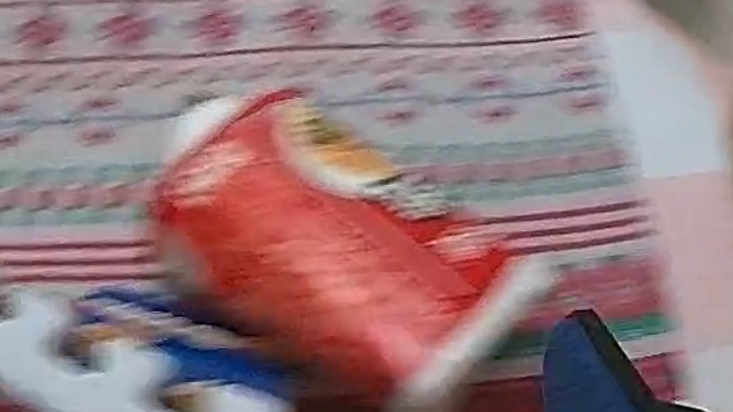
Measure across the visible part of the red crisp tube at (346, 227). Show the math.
True size ≈ 5.3 cm
Edges: (265, 344), (392, 163)
Apparent size = sqrt((392 - 265)^2 + (344 - 163)^2) = 221 px
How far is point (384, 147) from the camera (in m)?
0.245
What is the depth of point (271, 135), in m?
0.208
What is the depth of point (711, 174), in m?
0.235
